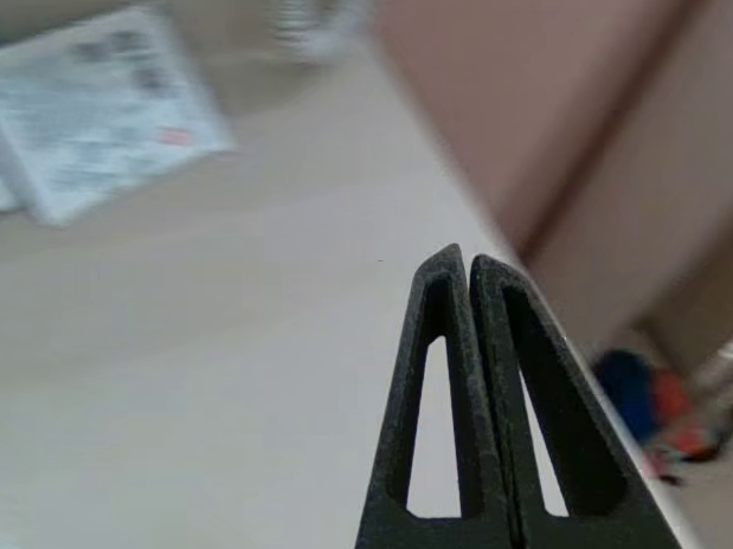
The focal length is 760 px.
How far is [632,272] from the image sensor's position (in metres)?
0.950

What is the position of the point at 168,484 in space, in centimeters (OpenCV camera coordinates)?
(-9.5, 10.2, 36.9)

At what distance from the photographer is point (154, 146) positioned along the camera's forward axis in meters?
0.467

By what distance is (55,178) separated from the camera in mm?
438

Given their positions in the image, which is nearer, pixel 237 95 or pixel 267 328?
pixel 267 328

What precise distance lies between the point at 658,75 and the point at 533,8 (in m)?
0.211

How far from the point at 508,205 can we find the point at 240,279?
0.629 m

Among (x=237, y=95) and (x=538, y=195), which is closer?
(x=237, y=95)

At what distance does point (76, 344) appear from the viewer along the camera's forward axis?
401 mm

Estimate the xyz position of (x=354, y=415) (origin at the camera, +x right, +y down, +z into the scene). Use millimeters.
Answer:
(-6, 77, 412)

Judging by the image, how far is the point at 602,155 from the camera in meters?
0.969

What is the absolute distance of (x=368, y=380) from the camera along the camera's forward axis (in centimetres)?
42.5

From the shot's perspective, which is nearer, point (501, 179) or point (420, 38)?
point (420, 38)

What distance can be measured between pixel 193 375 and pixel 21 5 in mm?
237

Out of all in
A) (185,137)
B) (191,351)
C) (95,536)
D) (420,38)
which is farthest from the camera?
(420,38)

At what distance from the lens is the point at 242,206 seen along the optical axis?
0.472 metres

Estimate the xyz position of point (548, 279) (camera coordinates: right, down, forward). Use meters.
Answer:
(0.276, 0.009, 1.133)

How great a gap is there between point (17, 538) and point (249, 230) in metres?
0.208

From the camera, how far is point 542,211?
3.493 feet

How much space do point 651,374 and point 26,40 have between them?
119.7cm

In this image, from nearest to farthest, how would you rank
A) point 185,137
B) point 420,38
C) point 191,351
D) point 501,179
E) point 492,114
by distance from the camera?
point 191,351, point 185,137, point 420,38, point 492,114, point 501,179

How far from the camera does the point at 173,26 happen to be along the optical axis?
0.502m

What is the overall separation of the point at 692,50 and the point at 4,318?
0.697 m
